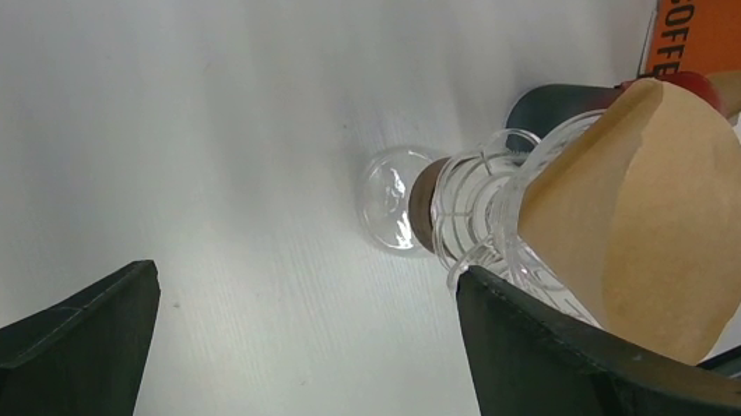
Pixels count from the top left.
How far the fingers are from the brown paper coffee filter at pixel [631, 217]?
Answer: ~13.5 cm
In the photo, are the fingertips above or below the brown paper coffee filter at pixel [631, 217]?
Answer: below
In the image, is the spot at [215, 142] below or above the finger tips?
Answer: above
